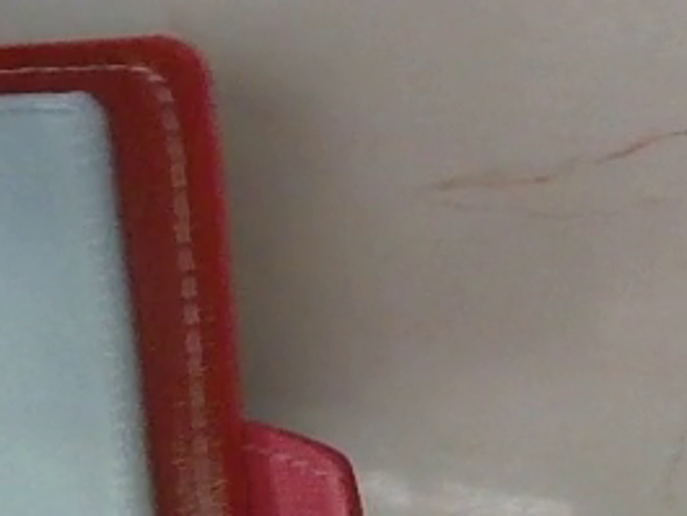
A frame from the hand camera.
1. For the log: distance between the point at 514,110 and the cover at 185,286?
roughly 4.6 cm
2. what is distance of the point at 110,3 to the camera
Close to 12.5 cm.
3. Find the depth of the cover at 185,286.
It's about 12.3 cm away.
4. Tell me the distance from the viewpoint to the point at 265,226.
Estimated at 13.1 cm.
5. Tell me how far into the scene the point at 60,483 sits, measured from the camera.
Roughly 12.3 cm.
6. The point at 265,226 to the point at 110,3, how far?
Close to 3.4 cm.
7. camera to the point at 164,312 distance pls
The camera is 12.2 cm from the point at 164,312.
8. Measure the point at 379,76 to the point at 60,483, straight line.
6.3 cm
